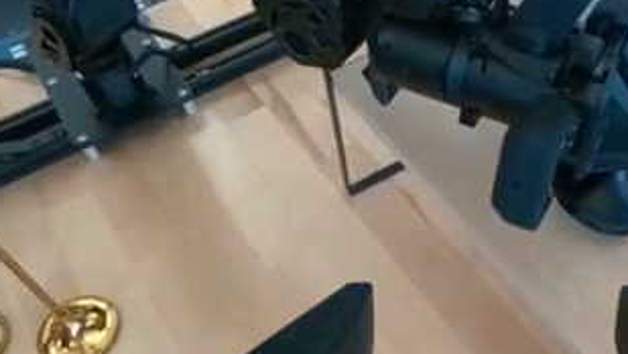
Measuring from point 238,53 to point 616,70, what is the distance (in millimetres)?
501

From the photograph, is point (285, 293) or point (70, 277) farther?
point (70, 277)

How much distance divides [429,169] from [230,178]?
0.20 metres

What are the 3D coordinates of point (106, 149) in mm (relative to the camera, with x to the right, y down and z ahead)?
(-206, -27, 728)

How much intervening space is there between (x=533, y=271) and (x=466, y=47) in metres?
0.26

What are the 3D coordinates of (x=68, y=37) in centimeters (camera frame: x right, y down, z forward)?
(-21.6, -12.5, 65.3)

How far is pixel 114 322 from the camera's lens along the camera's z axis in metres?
0.58

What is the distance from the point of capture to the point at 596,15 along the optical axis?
390 millimetres

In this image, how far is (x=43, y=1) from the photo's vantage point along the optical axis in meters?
0.63

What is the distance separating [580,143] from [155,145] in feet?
1.59

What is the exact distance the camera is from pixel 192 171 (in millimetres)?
686

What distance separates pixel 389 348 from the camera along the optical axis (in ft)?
1.71

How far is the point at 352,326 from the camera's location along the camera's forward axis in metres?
0.09

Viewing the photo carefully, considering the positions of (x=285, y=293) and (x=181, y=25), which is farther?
(x=181, y=25)

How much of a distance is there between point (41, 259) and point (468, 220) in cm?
38.7

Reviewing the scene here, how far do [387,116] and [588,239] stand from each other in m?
0.25

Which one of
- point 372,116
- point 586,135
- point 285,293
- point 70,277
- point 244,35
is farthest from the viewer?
point 244,35

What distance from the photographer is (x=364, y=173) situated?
25.48 inches

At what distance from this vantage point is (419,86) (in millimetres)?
389

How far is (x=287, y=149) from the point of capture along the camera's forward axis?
0.69 metres

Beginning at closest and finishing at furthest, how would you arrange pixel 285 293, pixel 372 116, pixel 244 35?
pixel 285 293
pixel 372 116
pixel 244 35

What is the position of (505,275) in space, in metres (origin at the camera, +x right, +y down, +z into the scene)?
(0.163, 0.084, 0.543)

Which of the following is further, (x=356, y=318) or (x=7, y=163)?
(x=7, y=163)
